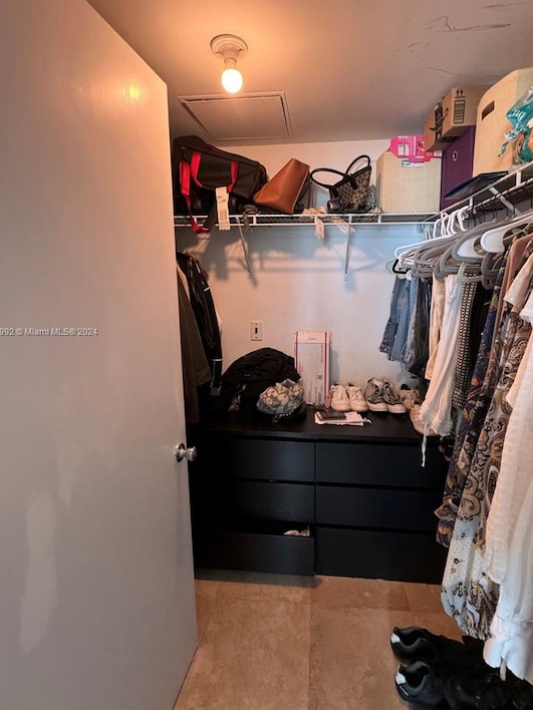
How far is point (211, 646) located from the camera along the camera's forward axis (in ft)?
5.10

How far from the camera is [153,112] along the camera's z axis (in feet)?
3.23

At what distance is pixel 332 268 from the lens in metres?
2.10

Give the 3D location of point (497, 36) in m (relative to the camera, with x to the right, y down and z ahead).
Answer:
(0.77, -1.06, 1.05)

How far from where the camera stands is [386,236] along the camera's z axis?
2013 mm

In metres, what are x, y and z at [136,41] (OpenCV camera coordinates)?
(-0.45, -1.09, 1.17)

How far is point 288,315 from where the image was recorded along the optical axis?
2187mm

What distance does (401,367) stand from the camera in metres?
2.15

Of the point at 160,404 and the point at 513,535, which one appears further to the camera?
the point at 160,404

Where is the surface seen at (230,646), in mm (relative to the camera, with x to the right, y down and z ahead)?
(-143, 1198, 1549)

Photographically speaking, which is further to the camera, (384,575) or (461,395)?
(384,575)

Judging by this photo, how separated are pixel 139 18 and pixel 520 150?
4.22ft

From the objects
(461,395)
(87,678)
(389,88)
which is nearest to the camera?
(87,678)

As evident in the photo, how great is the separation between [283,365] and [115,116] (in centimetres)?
152

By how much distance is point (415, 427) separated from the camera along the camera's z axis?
172cm

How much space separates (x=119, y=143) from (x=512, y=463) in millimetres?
1134

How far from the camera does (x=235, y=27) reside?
1.08m

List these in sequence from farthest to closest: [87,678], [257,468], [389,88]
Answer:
[257,468] → [389,88] → [87,678]

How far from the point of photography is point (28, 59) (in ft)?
1.96

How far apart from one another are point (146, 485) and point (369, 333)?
1556 mm

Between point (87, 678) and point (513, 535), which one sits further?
point (87, 678)

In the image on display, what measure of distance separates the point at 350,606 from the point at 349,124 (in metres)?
2.37

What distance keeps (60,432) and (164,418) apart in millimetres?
414
